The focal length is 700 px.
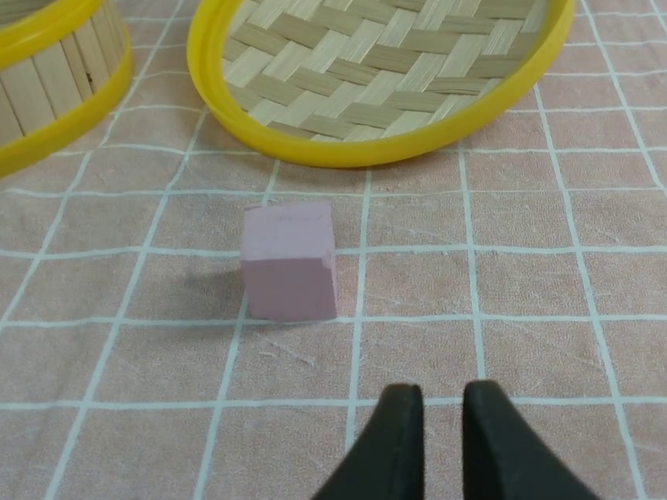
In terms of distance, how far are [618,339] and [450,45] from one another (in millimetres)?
204

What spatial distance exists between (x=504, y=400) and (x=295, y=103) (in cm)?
31.8

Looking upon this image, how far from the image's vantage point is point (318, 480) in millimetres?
235

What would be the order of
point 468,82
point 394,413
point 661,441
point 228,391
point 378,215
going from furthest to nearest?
point 468,82, point 378,215, point 228,391, point 661,441, point 394,413

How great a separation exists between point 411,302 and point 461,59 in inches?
6.40

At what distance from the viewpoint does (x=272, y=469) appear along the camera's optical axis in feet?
0.787

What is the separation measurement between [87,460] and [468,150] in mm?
229

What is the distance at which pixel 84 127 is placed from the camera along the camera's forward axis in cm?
40.0

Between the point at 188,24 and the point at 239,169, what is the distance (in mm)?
180

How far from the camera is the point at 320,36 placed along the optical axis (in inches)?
17.18

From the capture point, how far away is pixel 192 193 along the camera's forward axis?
1.165 feet

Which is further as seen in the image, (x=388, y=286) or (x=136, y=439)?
(x=388, y=286)

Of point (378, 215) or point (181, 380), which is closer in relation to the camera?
point (181, 380)

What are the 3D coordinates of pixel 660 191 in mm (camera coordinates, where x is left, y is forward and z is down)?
(-159, 330, -29)

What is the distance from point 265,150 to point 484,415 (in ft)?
0.942

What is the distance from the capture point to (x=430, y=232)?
0.321 meters

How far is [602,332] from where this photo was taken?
0.269 meters

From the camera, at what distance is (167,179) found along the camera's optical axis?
36.4cm

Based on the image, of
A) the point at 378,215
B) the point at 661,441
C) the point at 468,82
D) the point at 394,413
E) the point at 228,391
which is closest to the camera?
the point at 394,413

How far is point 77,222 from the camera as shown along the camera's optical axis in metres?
0.345

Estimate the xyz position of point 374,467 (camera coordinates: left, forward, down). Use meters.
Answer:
(-0.005, 0.087, 0.027)

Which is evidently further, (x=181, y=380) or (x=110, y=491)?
(x=181, y=380)

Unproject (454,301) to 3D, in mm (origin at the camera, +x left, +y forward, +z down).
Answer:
(-50, 288, 21)
